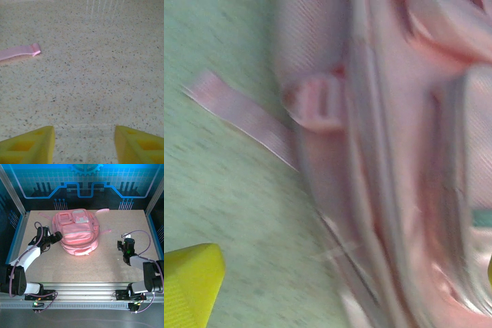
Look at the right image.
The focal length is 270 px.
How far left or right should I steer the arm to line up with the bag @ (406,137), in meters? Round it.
0.03 to the right
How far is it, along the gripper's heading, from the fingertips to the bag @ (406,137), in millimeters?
68
